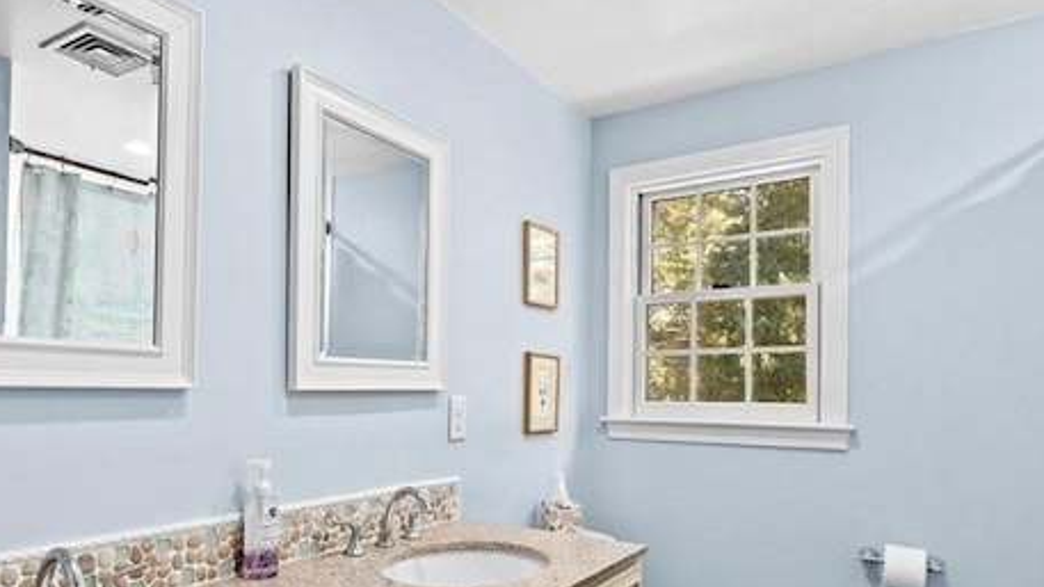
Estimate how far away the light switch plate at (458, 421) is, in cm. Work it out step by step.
Endpoints: (457, 395), (456, 442)
Real span ≈ 13.9 cm
Apparent span = √((457 - 456)² + (442 - 395)²) = 47 px
Focal length ≈ 700 px
Depth = focal length × real span / apparent span = 700 × 13.9 / 47 = 207.0 cm
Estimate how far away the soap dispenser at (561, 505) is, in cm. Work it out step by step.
Endpoints: (561, 471), (561, 531)
Real span ≈ 21.0 cm
Apparent span = 531 - 471 = 60 px
Depth = focal length × real span / apparent span = 700 × 21.0 / 60 = 245.0 cm
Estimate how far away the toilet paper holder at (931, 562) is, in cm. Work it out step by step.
Endpoints: (858, 554), (945, 566)
Real span ≈ 27.9 cm
Apparent span = √((945 - 858)² + (566 - 554)²) = 88 px
Depth = focal length × real span / apparent span = 700 × 27.9 / 88 = 221.9 cm
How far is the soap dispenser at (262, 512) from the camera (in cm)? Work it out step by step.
Endpoints: (262, 459), (259, 579)
Real span ≈ 23.5 cm
Apparent span = √((262 - 259)² + (579 - 459)²) = 120 px
Depth = focal length × real span / apparent span = 700 × 23.5 / 120 = 137.1 cm
